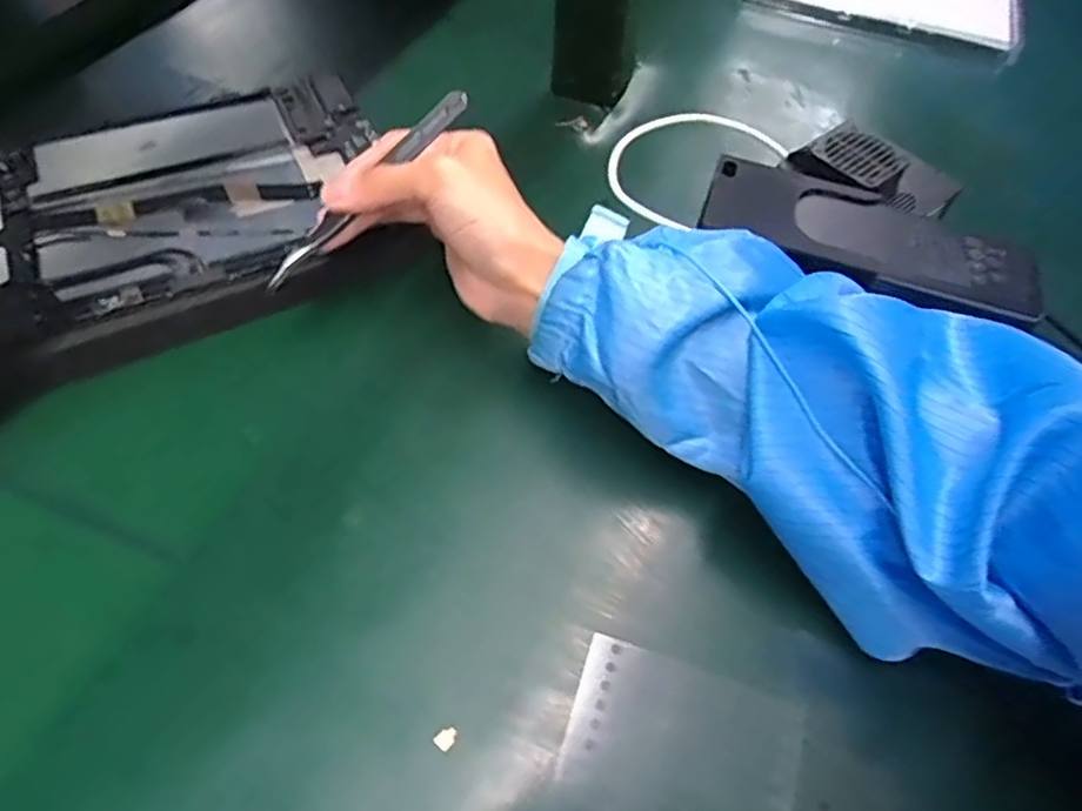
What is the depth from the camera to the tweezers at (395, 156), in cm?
32.4
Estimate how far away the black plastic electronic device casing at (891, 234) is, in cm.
33.3
